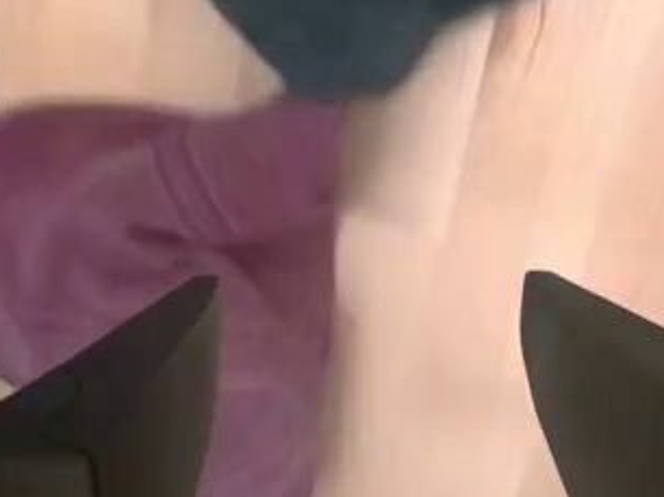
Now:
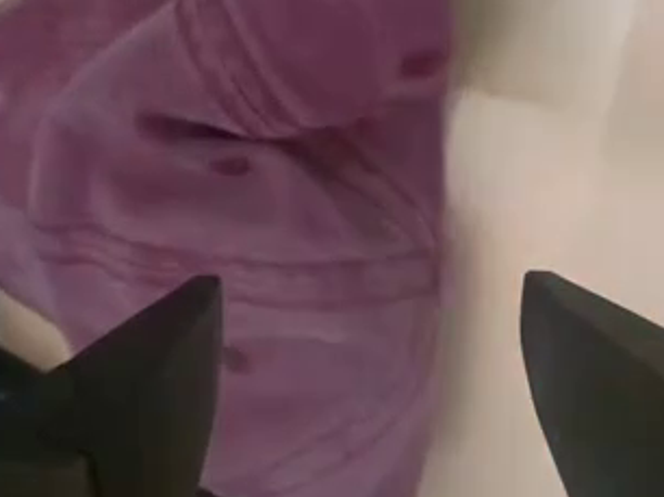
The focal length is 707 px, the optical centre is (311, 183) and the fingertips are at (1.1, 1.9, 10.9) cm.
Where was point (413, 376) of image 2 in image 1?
[309, 421]
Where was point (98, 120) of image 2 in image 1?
[86, 223]
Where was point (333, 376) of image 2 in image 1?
[253, 418]
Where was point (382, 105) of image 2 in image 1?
[293, 224]
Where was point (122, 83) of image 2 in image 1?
[109, 198]
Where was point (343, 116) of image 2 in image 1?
[267, 230]
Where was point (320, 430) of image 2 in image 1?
[240, 457]
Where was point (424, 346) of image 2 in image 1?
[316, 399]
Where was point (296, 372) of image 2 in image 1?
[225, 413]
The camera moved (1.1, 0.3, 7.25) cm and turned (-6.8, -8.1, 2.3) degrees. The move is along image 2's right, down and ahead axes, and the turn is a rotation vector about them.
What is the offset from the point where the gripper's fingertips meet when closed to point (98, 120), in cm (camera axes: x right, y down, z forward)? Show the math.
Same point in image 1: (86, 223)
Lens distortion: small
With the camera's turn undone = (86, 223) rotated by (6.8, 8.1, -2.3) degrees = (192, 146)
Shift in x = 192 − 98 = 94 px
Pixels from centre = 192 − 311 = -119 px
Depth = (focal length × move right − pixels from centre × move ahead) / shift = (707 × 1.1 − (-119) × 7.25) / 94 = (777.7 − (-862.75)) / 94 = 1640.45 / 94 = 17.5 cm
Right of the camera = (x − centre x) × depth / focal length = (98 − 311) × 17.5 / 707 = -5.3 cm
Down from the camera = (y − centre y) × depth / focal length = (120 − 183) × 17.5 / 707 = -1.6 cm
From the fingertips = (right, down, depth) − fingertips = (-5.3, -1.6, 17.5) − (1.1, 1.9, 10.9) = (-6.4, -3.5, 6.6) cm
Would closing now pinch that exact spot? no
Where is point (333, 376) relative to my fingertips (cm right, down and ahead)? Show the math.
Same point in image 1: (253, 418)
Lens distortion: small
With the camera's turn undone = (253, 418) rotated by (6.8, 8.1, -2.3) degrees = (361, 328)
Shift in y = 328 − 376 = -48 px
Pixels from centre = 328 − 183 = 145 px
Depth = (focal length × move down − pixels from centre × move ahead) / shift = (707 × 0.3 − 145 × 7.25) / (-48) = (212.1 − 1051.25) / (-48) = -839.15 / (-48) = 17.5 cm
Right of the camera = (x − centre x) × depth / focal length = (333 − 311) × 17.5 / 707 = 0.5 cm
Down from the camera = (y − centre y) × depth / focal length = (376 − 183) × 17.5 / 707 = 4.8 cm
From the fingertips = (right, down, depth) − fingertips = (0.5, 4.8, 17.5) − (1.1, 1.9, 10.9) = (-0.6, 2.9, 6.6) cm
Would closing now pinch that exact spot? no
